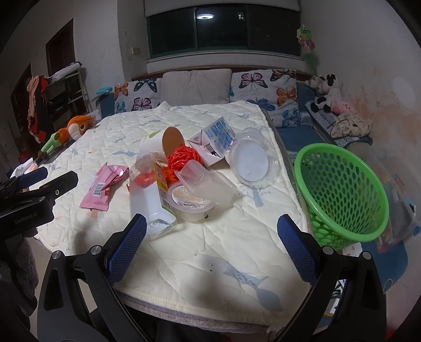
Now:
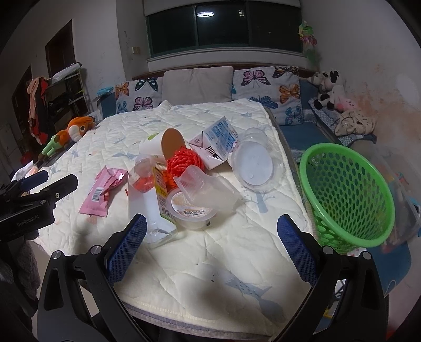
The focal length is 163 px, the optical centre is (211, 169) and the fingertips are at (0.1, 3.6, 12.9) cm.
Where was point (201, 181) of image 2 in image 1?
[200, 174]
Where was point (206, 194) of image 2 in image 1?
[205, 187]
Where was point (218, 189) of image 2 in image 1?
[217, 182]
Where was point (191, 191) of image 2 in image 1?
[191, 183]
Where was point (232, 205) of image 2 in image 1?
[229, 199]
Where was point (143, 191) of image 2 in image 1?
[143, 187]
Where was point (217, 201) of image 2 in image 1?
[215, 194]
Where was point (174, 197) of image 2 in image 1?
[174, 191]
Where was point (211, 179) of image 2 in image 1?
[210, 173]
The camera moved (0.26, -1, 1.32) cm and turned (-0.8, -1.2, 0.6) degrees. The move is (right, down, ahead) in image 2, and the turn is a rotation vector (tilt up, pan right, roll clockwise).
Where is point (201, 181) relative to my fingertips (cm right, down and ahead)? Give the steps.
Match in image 1: (200, 174)
Lens distortion: small
Without the rotation = (200, 174) rotated by (0.8, 1.2, -0.6) degrees = (203, 172)
Disparity in y = 172 - 181 = -9 px, too small to triangulate
Estimated depth ≈ 18.1 cm
Right of the camera = (x - centre x) × depth / focal length = (201 - 211) × 18.1 / 163 = -1.1 cm
Down from the camera = (y - centre y) × depth / focal length = (181 - 169) × 18.1 / 163 = 1.3 cm
Offset = (right, down, depth) - fingertips = (-1.1, 1.3, 18.1) - (0.1, 3.6, 12.9) = (-1.2, -2.3, 5.2) cm
Between the fingers? no
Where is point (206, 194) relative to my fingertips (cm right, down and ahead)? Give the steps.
Match in image 1: (205, 187)
Lens distortion: small
Without the rotation = (205, 187) rotated by (0.8, 1.2, -0.6) degrees = (209, 185)
Disparity in y = 185 - 194 = -9 px, too small to triangulate
Estimated depth ≈ 18.6 cm
Right of the camera = (x - centre x) × depth / focal length = (206 - 211) × 18.6 / 163 = -0.6 cm
Down from the camera = (y - centre y) × depth / focal length = (194 - 169) × 18.6 / 163 = 2.9 cm
Offset = (right, down, depth) - fingertips = (-0.6, 2.9, 18.6) - (0.1, 3.6, 12.9) = (-0.7, -0.7, 5.7) cm
Between the fingers? no
